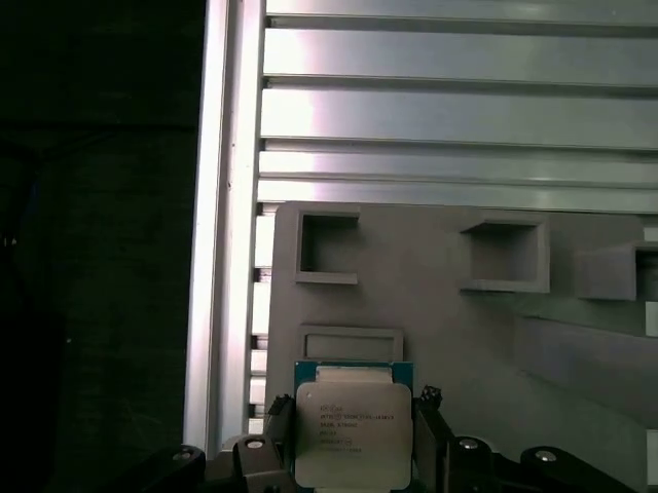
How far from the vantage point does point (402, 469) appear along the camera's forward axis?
5.84 inches

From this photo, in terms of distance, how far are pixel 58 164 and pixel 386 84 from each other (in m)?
1.155

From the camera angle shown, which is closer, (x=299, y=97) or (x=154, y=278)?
(x=299, y=97)

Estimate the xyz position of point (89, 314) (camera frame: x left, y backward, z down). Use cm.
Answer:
(63.2, -107.5, 16.7)

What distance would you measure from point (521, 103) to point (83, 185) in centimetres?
115.7

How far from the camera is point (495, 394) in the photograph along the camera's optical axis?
0.232m

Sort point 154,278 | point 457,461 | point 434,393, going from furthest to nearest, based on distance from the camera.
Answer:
point 154,278
point 434,393
point 457,461

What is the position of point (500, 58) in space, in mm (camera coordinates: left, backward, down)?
(-108, -252, -121)

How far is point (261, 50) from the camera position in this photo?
0.253m

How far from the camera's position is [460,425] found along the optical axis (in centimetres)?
23.1

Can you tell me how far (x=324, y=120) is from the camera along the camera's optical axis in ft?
0.823

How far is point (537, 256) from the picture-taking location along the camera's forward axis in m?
0.200

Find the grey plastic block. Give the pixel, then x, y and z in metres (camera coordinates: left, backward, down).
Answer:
[494,339], at (-0.095, -0.233, 0.050)

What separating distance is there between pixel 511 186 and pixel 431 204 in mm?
51

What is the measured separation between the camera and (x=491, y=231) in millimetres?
223

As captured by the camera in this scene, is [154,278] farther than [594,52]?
Yes

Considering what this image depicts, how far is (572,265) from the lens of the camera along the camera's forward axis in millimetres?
237

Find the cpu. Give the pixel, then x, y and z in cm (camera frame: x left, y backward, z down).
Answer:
[354, 429], at (-1.0, -15.0, 6.6)

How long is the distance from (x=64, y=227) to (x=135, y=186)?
8.75 inches
